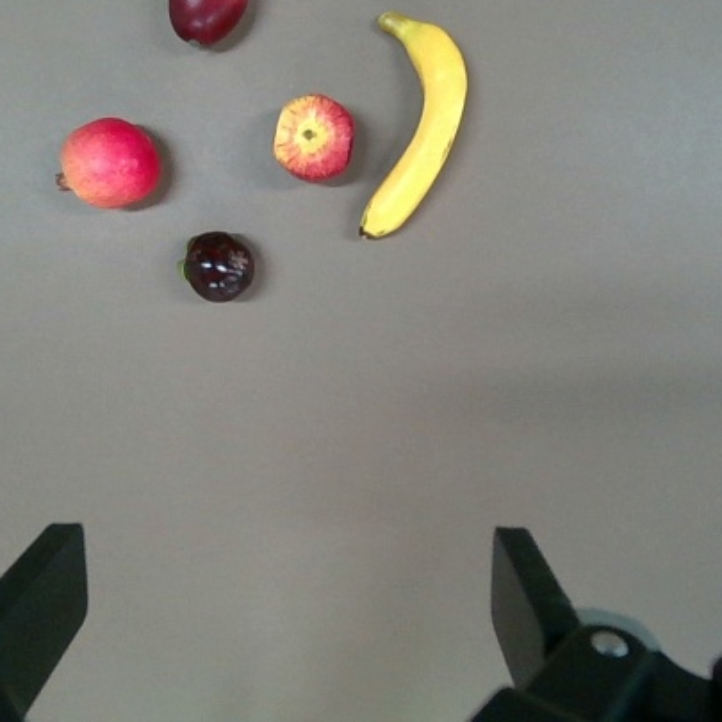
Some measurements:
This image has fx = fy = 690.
Measured from the fingertips, the apple at column 316, row 125 is 43.6 cm away.
Relative to where the gripper currently aims, the dark plum at column 216, row 266 lies 8.7 cm left and 5.5 cm up.
Counting only the direction the gripper points, the dark plum at column 216, row 266 is ahead of the jaw tips by 42.2 cm.
